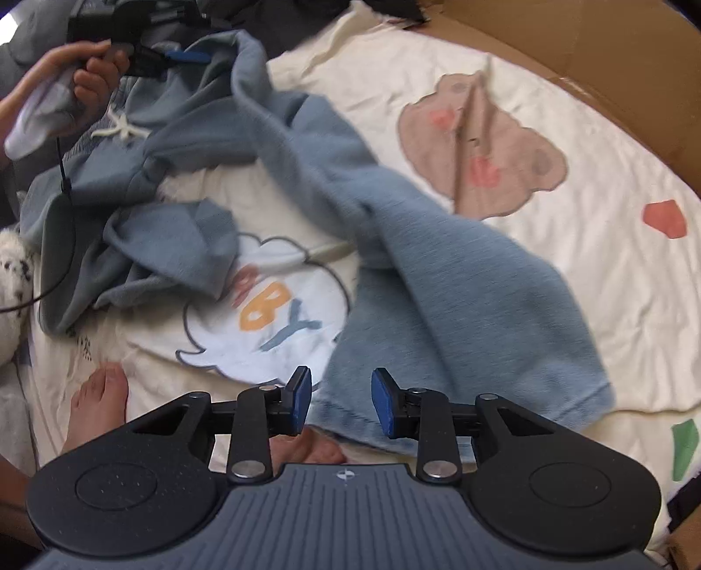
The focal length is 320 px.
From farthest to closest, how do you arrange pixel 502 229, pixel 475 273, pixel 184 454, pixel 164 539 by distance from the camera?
pixel 502 229
pixel 475 273
pixel 184 454
pixel 164 539

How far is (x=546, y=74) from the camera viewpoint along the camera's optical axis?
1.140 feet

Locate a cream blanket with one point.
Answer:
[592, 272]

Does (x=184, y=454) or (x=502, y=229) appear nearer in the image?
(x=184, y=454)

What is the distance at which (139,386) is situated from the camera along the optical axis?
0.266 m

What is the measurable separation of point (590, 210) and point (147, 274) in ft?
1.389

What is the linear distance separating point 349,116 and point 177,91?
33.6 cm

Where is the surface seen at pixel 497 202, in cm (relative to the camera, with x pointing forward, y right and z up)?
(25.9, 13.2, 8.4)

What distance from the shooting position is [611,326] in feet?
0.670

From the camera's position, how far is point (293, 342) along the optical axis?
0.809 feet

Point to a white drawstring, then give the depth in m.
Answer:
(116,127), 0.432 m

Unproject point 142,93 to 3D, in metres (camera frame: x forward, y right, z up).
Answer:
(0.433, -0.379, 0.383)

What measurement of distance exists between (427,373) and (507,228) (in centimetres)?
14.0

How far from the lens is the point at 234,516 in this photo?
0.043 metres

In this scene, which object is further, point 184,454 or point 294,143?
point 294,143

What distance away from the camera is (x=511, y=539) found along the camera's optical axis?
0.118ft

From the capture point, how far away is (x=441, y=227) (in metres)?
0.190

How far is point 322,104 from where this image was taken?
0.283 m

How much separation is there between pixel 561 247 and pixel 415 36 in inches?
16.03
